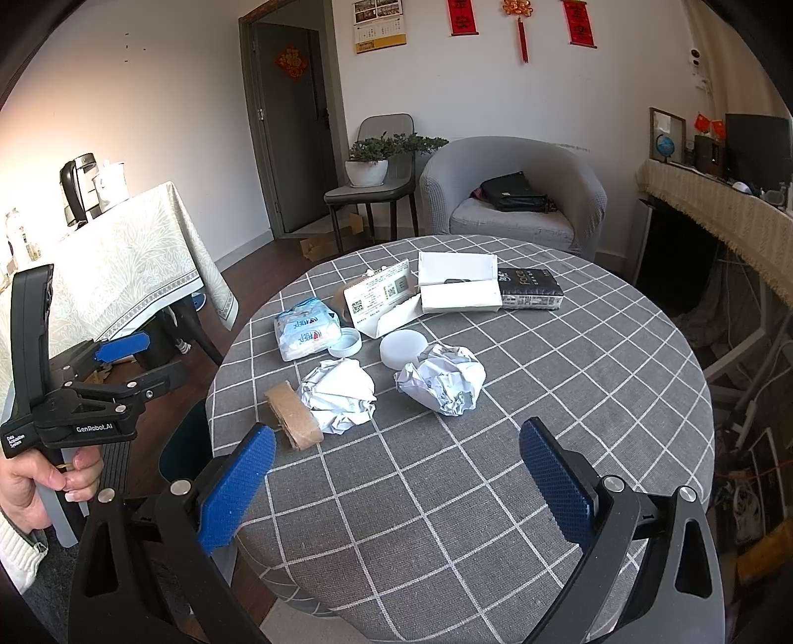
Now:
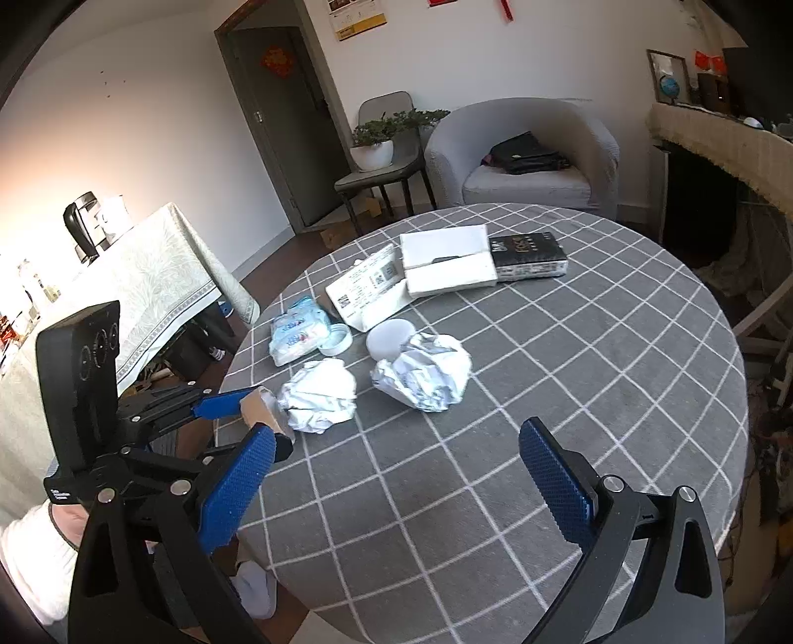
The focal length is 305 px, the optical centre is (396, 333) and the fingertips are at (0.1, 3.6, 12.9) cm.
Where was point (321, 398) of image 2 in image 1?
[343, 400]
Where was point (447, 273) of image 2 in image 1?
[457, 294]
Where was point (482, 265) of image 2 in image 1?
[491, 291]
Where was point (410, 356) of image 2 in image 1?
[434, 363]
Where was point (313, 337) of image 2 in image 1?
[326, 337]
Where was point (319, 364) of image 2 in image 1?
[338, 363]
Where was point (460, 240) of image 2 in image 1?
[472, 265]
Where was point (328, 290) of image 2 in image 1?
[346, 293]
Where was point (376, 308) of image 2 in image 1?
[390, 317]
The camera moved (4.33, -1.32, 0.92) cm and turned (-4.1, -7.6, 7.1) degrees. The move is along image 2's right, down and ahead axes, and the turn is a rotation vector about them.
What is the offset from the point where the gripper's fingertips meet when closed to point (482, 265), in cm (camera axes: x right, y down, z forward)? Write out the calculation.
Match in image 1: (491, 291)
Lens distortion: small
With the camera's turn undone = (491, 291) rotated by (4.1, 7.6, -7.1) degrees = (531, 251)
Shift in x = 531 - 482 = 49 px
Pixels from centre = 531 - 396 = 135 px
Depth = (focal length × move right - pixels from centre × move ahead) / shift = (305 × 4.33 - 135 × 0.92) / 49 = (1320.65 - 124.2) / 49 = 1196.45 / 49 = 24.4 cm
Right of the camera ≈ 7.3 cm
Down from the camera ≈ -5.7 cm
Offset = (right, down, depth) - fingertips = (7.3, -5.7, 24.4) - (0.1, 3.6, 12.9) = (7.2, -9.3, 11.5) cm
Would the fingertips close on that exact spot? no
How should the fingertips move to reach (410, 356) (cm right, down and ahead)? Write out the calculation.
Match in image 1: (434, 363)
Lens distortion: small
With the camera's turn undone = (434, 363) rotated by (4.1, 7.6, -7.1) degrees = (478, 334)
Shift in x = 478 - 410 = 68 px
Pixels from centre = 478 - 396 = 82 px
Depth = (focal length × move right - pixels from centre × move ahead) / shift = (305 × 4.33 - 82 × 0.92) / 68 = (1320.65 - 75.44) / 68 = 1245.21 / 68 = 18.3 cm
Right of the camera = (x - centre x) × depth / focal length = (410 - 396) × 18.3 / 305 = 0.8 cm
Down from the camera = (y - centre y) × depth / focal length = (356 - 333) × 18.3 / 305 = 1.4 cm
Offset = (right, down, depth) - fingertips = (0.8, 1.4, 18.3) - (0.1, 3.6, 12.9) = (0.7, -2.2, 5.4) cm
Would the fingertips close on that exact spot? no
